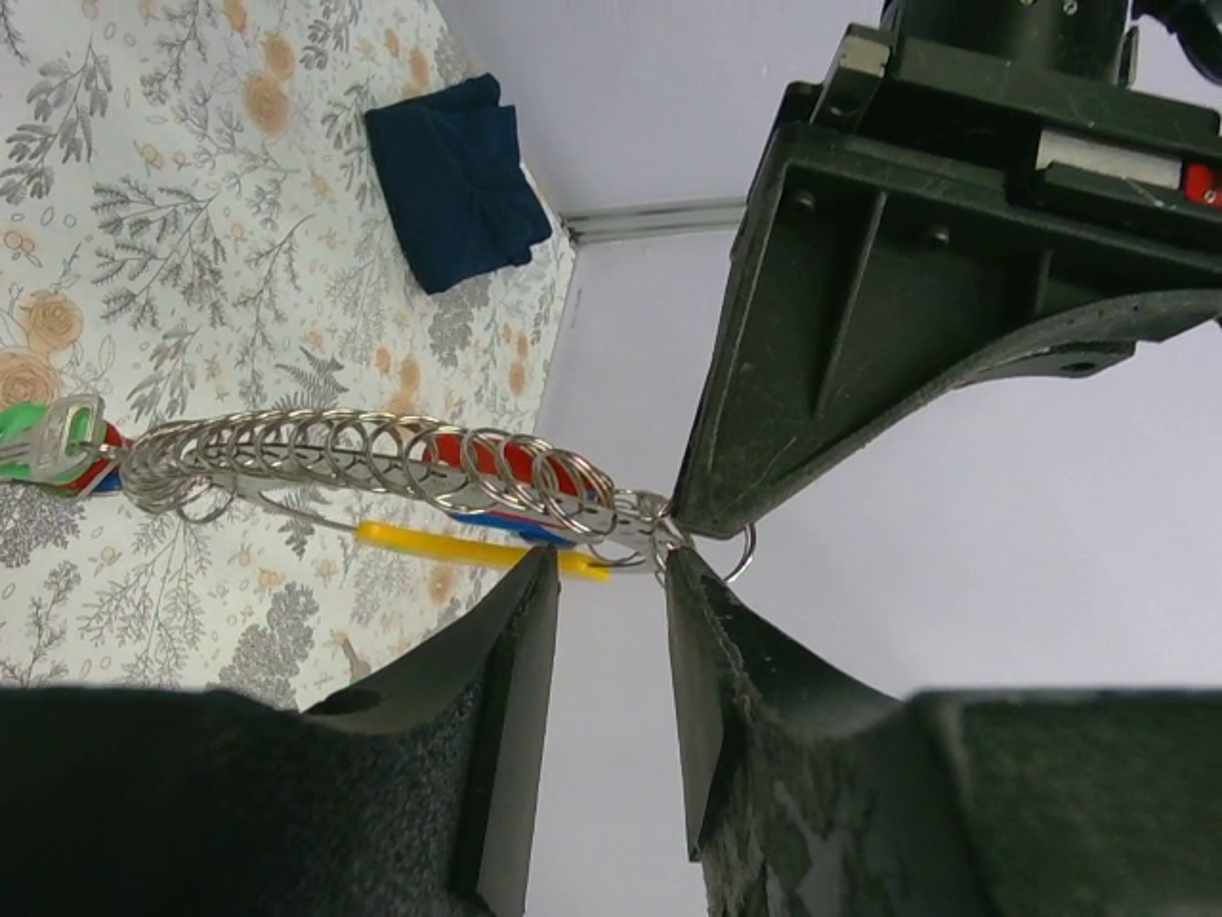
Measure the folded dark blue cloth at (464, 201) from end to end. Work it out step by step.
Physical size ≈ 16.5 cm
Edges: (431, 95), (486, 271)
Size in pixels = √((486 - 431)² + (271 - 95)²) = 184 px
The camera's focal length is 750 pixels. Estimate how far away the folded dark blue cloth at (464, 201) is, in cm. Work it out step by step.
Distance = focal length · physical size / size in pixels = 750 · 16.5 / 184 = 67.3 cm
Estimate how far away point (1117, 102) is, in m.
0.15
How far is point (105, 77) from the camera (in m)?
0.41
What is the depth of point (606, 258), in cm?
103.0
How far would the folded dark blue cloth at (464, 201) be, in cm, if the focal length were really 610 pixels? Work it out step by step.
Distance = focal length · physical size / size in pixels = 610 · 16.5 / 184 = 54.7 cm
